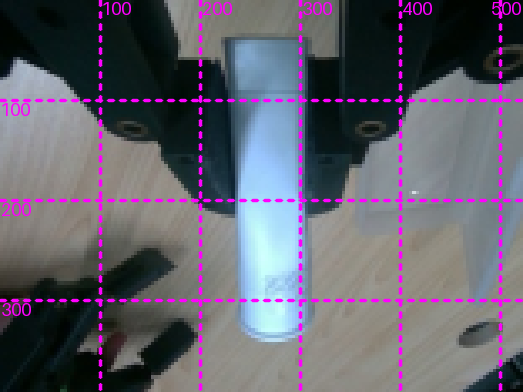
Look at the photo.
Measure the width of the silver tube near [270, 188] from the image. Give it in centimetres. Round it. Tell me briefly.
Roughly 2 centimeters.
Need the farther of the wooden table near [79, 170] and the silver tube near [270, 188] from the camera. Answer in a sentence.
The wooden table is more distant.
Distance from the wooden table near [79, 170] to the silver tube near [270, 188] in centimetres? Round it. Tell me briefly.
Around 16 centimeters.
